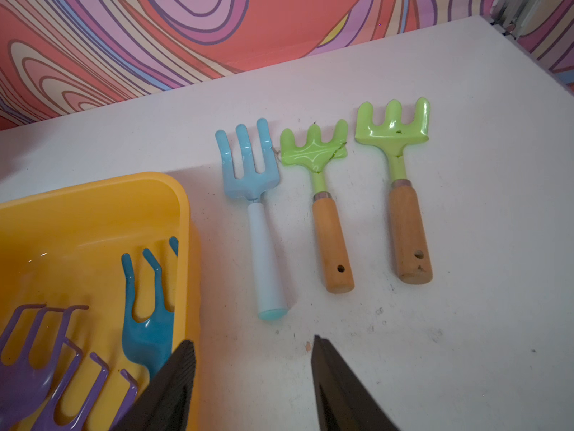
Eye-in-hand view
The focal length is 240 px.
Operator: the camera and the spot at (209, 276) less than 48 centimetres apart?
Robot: Yes.
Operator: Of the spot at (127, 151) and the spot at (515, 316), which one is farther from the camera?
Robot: The spot at (127, 151).
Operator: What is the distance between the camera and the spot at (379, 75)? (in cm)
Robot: Approximately 37.1 centimetres.
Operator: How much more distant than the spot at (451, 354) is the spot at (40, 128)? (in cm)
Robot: Approximately 18.1 centimetres.
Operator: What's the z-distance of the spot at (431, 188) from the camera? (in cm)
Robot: Approximately 26.4 centimetres.
